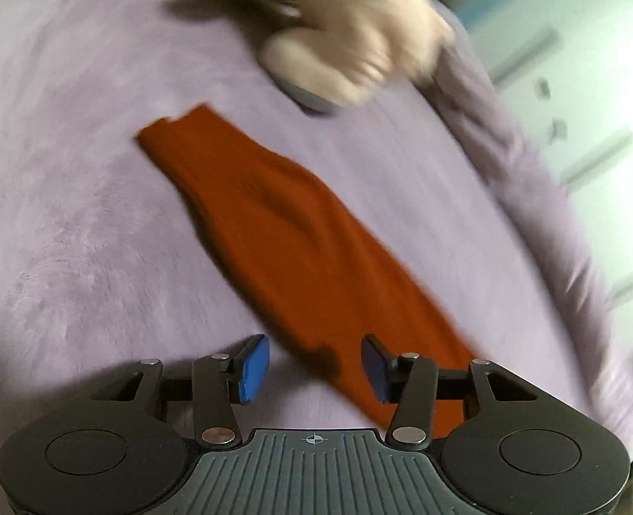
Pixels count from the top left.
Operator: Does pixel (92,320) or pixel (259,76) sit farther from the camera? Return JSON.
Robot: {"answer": "pixel (259,76)"}
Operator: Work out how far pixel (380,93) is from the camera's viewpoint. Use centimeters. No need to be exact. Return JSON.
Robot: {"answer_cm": 49}
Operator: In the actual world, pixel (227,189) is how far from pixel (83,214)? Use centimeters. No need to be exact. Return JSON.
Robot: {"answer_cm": 8}
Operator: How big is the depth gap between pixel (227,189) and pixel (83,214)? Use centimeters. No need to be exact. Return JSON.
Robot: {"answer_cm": 6}
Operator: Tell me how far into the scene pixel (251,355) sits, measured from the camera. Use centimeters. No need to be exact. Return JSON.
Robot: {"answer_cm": 11}
